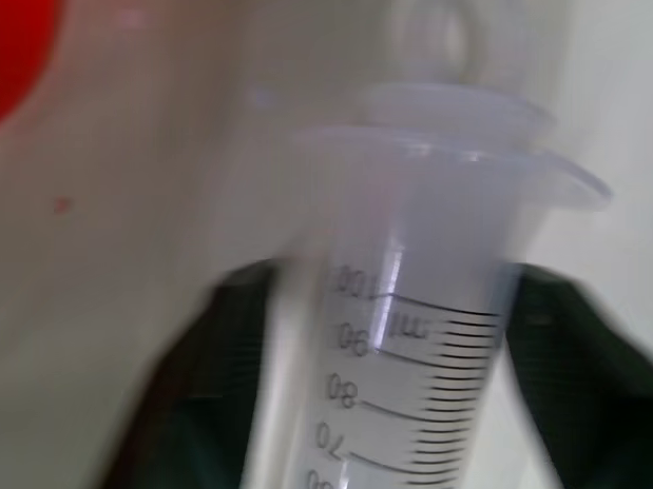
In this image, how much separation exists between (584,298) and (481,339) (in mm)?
19

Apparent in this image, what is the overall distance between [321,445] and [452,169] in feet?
0.20

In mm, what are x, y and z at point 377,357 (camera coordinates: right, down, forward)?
(10, 22, 79)

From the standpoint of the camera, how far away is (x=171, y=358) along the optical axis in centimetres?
6.6

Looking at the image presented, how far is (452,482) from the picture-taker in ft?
0.27

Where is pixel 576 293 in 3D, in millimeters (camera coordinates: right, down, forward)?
(45, 9, 75)

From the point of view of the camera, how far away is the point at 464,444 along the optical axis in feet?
0.27

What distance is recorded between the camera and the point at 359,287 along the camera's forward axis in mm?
81

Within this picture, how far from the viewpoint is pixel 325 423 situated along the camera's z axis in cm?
8.3

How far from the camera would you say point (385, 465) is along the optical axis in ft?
0.27

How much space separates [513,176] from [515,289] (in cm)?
2.2

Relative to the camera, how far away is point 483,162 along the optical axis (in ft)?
0.25

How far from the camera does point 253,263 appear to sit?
0.288 feet

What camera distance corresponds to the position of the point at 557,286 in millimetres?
77

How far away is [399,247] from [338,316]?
0.02 m

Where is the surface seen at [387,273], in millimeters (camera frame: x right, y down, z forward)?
(12, 6, 79)

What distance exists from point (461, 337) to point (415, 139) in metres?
0.04
